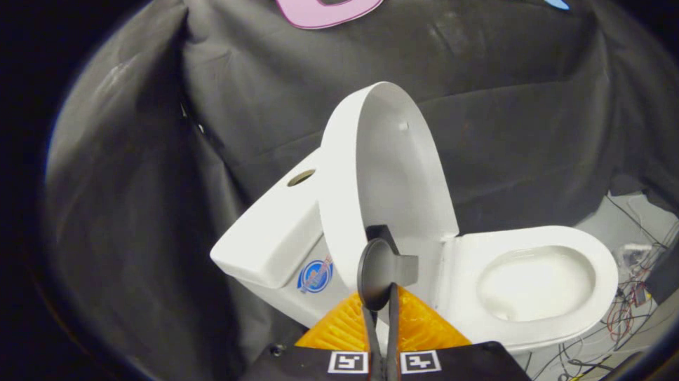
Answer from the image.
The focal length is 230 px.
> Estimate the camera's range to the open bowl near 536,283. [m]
Around 0.341 m.
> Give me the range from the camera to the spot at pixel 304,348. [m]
Around 0.067 m.
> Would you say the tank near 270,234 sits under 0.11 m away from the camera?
No.
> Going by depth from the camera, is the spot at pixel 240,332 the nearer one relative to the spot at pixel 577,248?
No.
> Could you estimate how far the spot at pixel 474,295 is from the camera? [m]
Around 0.335 m.
